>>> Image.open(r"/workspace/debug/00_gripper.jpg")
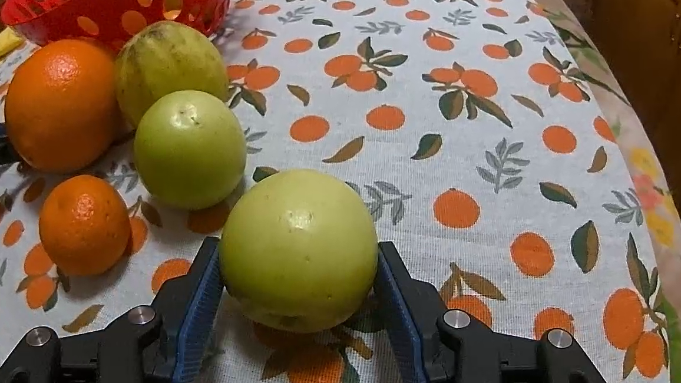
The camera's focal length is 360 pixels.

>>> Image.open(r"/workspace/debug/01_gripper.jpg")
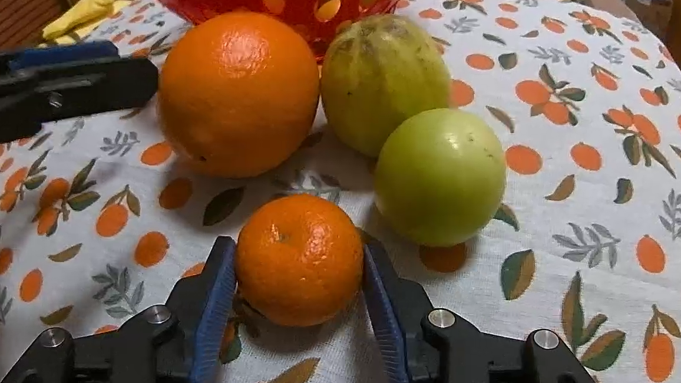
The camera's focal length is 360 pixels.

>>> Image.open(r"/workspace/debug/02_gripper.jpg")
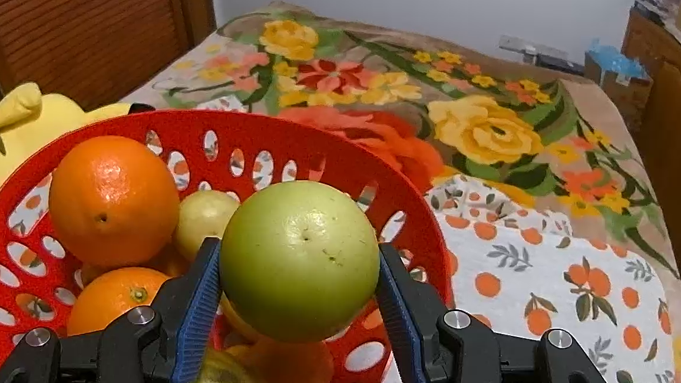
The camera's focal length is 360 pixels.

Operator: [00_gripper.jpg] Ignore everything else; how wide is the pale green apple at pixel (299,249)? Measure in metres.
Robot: Best guess: 0.049 m.
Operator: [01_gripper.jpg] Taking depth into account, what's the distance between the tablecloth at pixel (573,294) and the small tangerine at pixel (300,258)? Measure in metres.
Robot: I get 0.113 m.
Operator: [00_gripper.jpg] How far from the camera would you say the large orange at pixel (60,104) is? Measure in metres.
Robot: Maybe 0.155 m.
